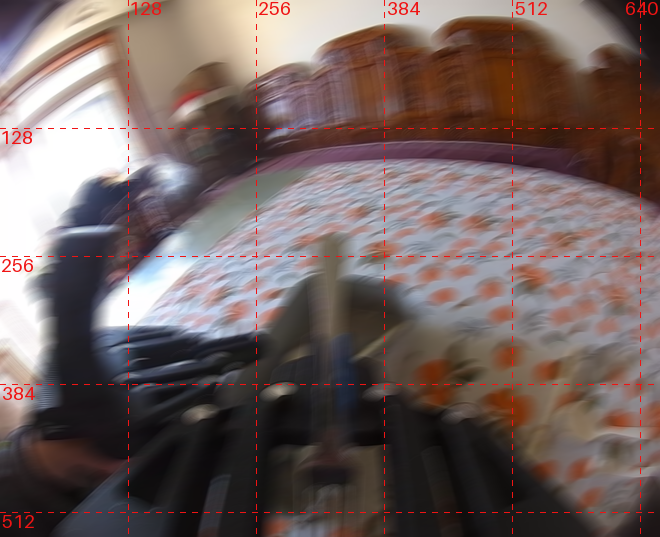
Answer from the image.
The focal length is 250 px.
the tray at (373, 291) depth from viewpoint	241 mm
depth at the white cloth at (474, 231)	315 mm
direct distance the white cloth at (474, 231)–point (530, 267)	101 mm
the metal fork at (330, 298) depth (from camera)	134 mm
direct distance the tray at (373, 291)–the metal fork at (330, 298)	114 mm
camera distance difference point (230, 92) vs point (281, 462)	1405 mm
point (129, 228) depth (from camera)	1207 mm
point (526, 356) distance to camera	173 mm
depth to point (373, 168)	595 mm
